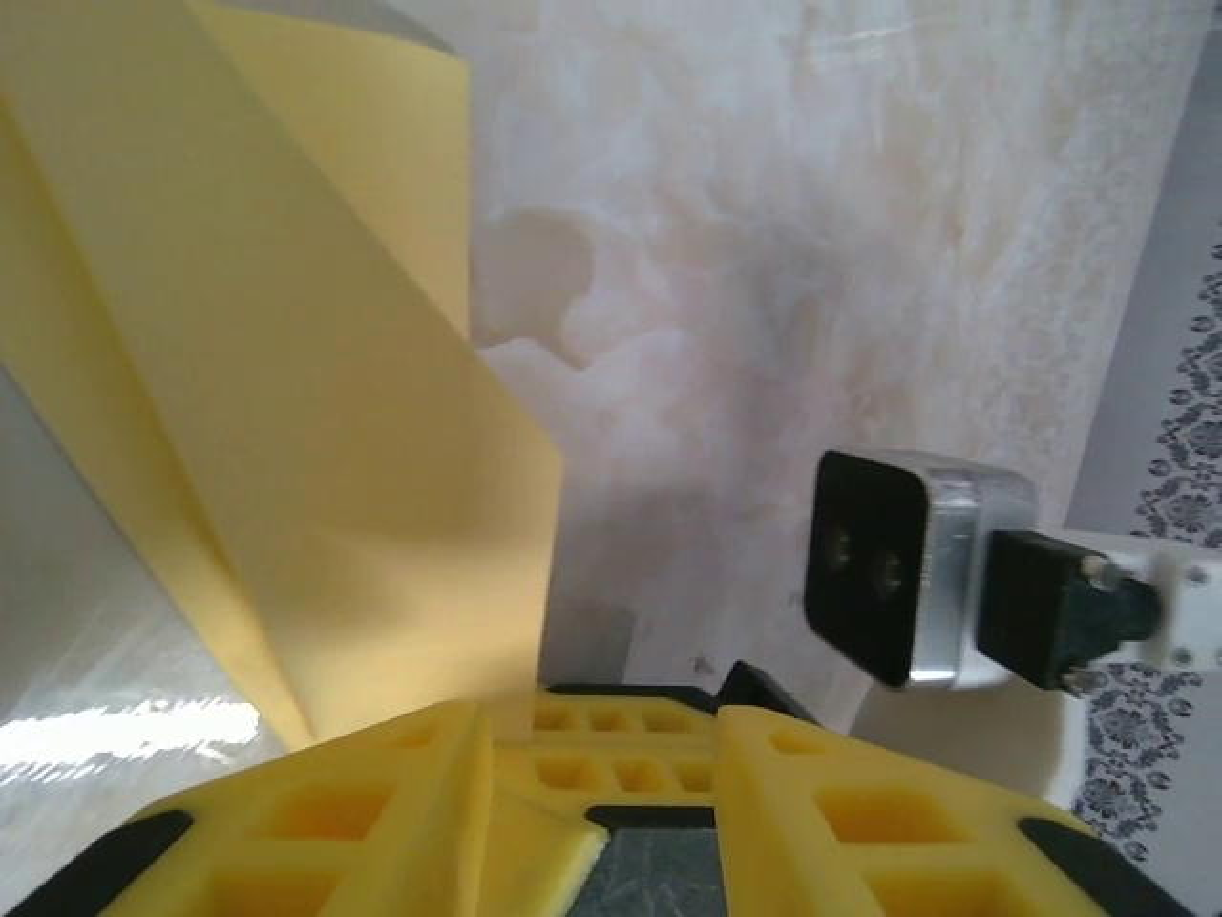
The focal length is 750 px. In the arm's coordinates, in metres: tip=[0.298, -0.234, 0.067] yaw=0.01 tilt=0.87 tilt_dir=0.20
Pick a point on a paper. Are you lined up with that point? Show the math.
Paper: at (375, 486)
Going straight down, the gripper lands at: (389, 616)
Error right in the picture ≈ 0.000 m
Error up in the picture ≈ 0.023 m
Picture right, in the arm's axes = (cos(yaw), sin(yaw)) = (cos(0.01), sin(0.01)) = (1.000, 0.010)
Picture up, in the arm's axes = (-sin(yaw), cos(yaw)) = (-0.010, 1.000)
Move = error right * picture right + error up * picture up = 0.000 * (1.000, 0.010) + 0.023 * (-0.010, 1.000) = (0.000, 0.023) m
New position = tip + move = (0.298, -0.234) + (0.000, 0.023) = (0.298, -0.211) m
Length of the move = sqrt(0.000^2 + 0.023^2) = 0.023 m
Lined up (within 0.02 m)? 0.023 >= 0.02, so no
